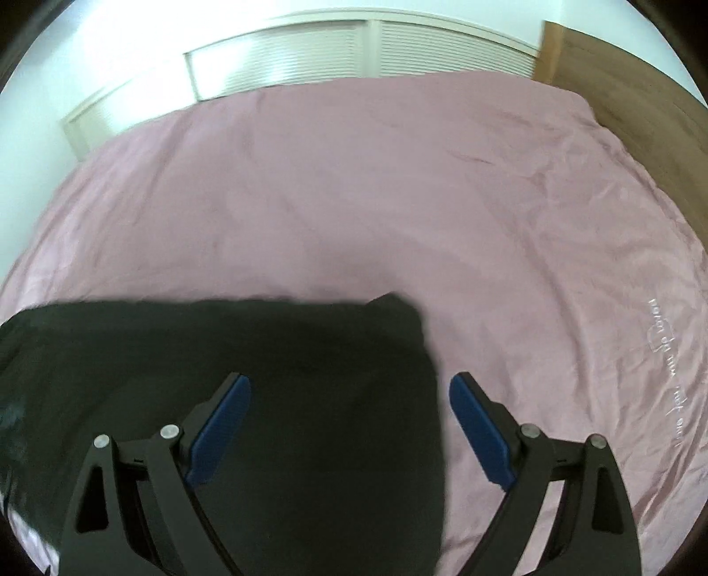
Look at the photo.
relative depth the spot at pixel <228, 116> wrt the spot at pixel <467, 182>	7 inches
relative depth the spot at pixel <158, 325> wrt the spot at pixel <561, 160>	-6 inches
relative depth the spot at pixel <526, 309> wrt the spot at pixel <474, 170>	-4 inches
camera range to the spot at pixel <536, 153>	16 inches
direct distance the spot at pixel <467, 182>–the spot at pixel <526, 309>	9 inches
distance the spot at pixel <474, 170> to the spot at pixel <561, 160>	10 inches
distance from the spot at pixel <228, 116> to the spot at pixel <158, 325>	24 inches
